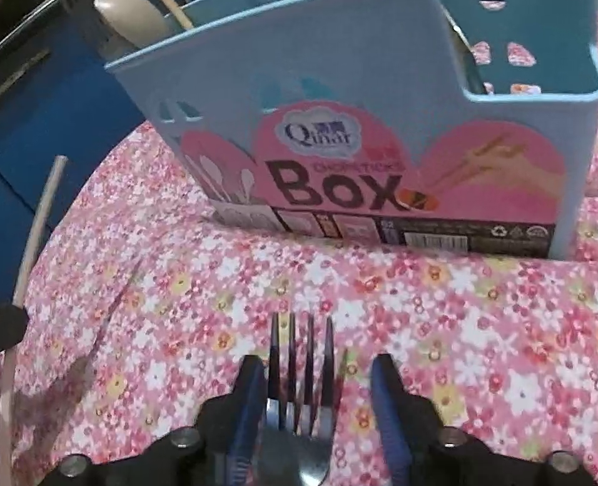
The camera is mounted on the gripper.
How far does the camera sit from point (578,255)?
136 millimeters

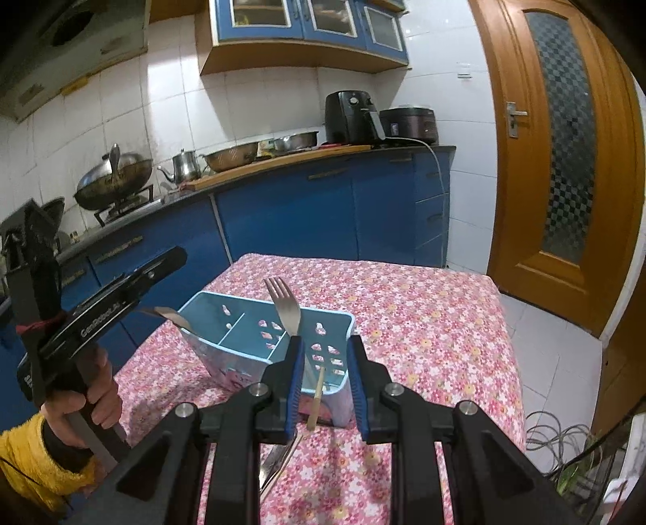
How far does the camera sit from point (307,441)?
209 millimeters

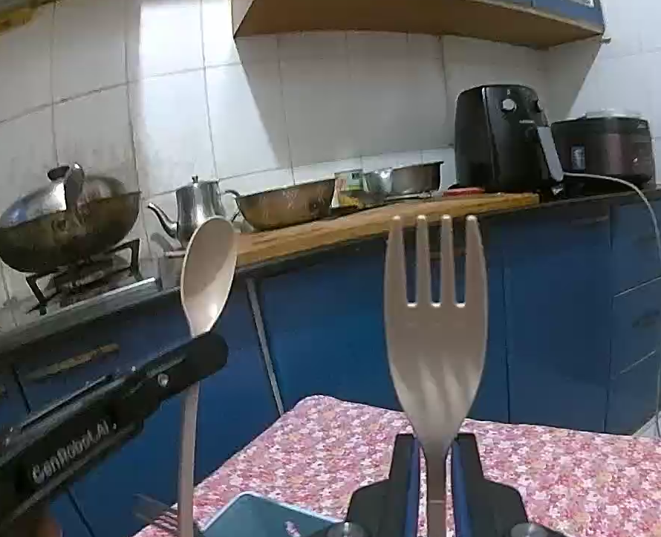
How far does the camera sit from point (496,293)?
832 millimeters

